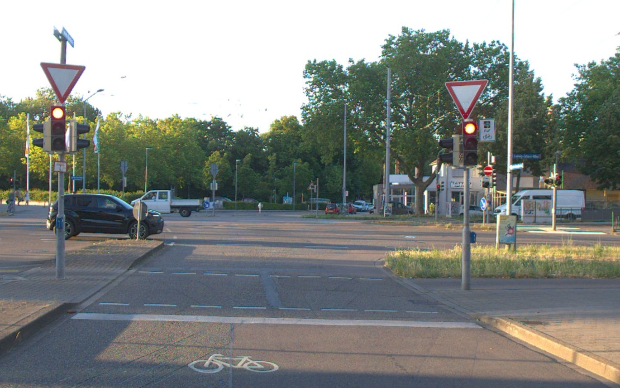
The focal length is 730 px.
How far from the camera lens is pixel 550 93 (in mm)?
60639

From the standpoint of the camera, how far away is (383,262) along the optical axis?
20.0 m

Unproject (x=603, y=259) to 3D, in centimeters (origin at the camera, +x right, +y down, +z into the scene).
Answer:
(764, 163, 1940)

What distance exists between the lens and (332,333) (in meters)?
9.21

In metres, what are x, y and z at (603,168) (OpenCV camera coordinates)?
(24.31, -2.00, 62.03)

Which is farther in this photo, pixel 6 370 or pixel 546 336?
pixel 546 336

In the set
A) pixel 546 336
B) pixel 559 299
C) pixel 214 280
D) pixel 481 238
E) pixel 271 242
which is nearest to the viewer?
pixel 546 336

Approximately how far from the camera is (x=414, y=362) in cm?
752

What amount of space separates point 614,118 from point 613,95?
359 cm

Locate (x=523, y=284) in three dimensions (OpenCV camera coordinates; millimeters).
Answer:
(4363, 1757, 15156)

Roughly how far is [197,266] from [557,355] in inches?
411

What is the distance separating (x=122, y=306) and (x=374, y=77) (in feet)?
196

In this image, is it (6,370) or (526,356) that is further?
(526,356)

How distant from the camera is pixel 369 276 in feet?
54.2

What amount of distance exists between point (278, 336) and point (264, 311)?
2.06 metres

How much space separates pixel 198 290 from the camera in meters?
13.0

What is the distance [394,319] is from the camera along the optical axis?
1042 cm

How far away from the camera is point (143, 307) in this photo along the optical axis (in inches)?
422

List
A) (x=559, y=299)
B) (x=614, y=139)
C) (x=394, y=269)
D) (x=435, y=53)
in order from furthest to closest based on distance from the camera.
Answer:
(x=435, y=53) → (x=614, y=139) → (x=394, y=269) → (x=559, y=299)

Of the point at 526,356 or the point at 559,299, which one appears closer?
the point at 526,356

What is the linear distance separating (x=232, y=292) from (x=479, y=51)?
5967 cm

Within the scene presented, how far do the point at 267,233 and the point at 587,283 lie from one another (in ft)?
57.3

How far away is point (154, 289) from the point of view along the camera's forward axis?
1287cm
